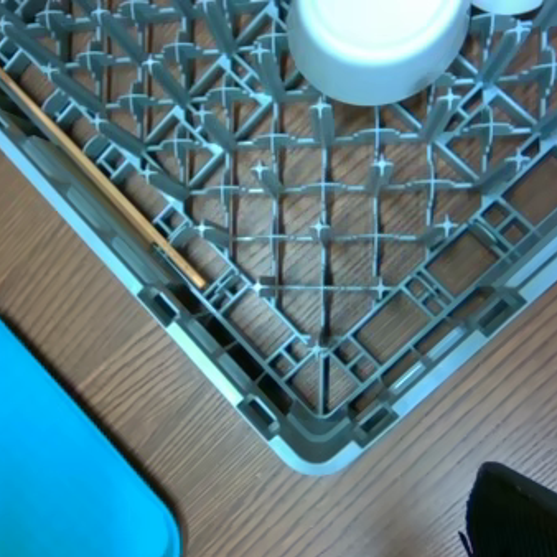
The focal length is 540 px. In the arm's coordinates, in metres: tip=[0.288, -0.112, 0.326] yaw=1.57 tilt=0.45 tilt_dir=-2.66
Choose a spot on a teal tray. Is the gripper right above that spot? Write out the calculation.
Teal tray: pixel (68, 529)
Going straight down, the gripper lands at: (305, 328)
Error right in the image: about -0.206 m
Error up in the image: about -0.187 m
Image right, in the arm's axes = (cos(yaw), sin(yaw)) = (cos(1.57), sin(1.57)) = (0.001, 1.000)
Image up, in the arm's axes = (-sin(yaw), cos(yaw)) = (-1.000, 0.001)
Move = error right * image right + error up * image up = -0.206 * (0.001, 1.000) + (-0.187) * (-1.000, 0.001) = (0.187, -0.206) m
Target = tip + move = (0.288, -0.112) + (0.187, -0.206) = (0.475, -0.318) m
Distance to move = sqrt(0.187^2 + (-0.206)^2) = 0.278 m
Lined up (within 0.02 m)? 0.278 >= 0.02, so no
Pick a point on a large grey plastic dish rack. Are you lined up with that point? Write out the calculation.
Large grey plastic dish rack: pixel (323, 388)
Going straight down, the gripper lands at: (305, 328)
Error right in the image: about 0.015 m
Error up in the image: about -0.044 m
Image right, in the arm's axes = (cos(yaw), sin(yaw)) = (cos(1.57), sin(1.57)) = (0.001, 1.000)
Image up, in the arm's axes = (-sin(yaw), cos(yaw)) = (-1.000, 0.001)
Move = error right * image right + error up * image up = 0.015 * (0.001, 1.000) + (-0.044) * (-1.000, 0.001) = (0.044, 0.015) m
Target = tip + move = (0.288, -0.112) + (0.044, 0.015) = (0.332, -0.097) m
Distance to move = sqrt(0.044^2 + 0.015^2) = 0.046 m
Lined up (within 0.02 m)? 0.046 >= 0.02, so no
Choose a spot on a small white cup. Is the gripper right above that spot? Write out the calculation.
Small white cup: pixel (371, 46)
Going straight down, the gripper lands at: (305, 328)
Error right in the image: about 0.041 m
Error up in the image: about 0.175 m
Image right, in the arm's axes = (cos(yaw), sin(yaw)) = (cos(1.57), sin(1.57)) = (0.001, 1.000)
Image up, in the arm's axes = (-sin(yaw), cos(yaw)) = (-1.000, 0.001)
Move = error right * image right + error up * image up = 0.041 * (0.001, 1.000) + 0.175 * (-1.000, 0.001) = (-0.175, 0.041) m
Target = tip + move = (0.288, -0.112) + (-0.175, 0.041) = (0.113, -0.071) m
Distance to move = sqrt((-0.175)^2 + 0.041^2) = 0.180 m
Lined up (within 0.02 m)? 0.180 >= 0.02, so no
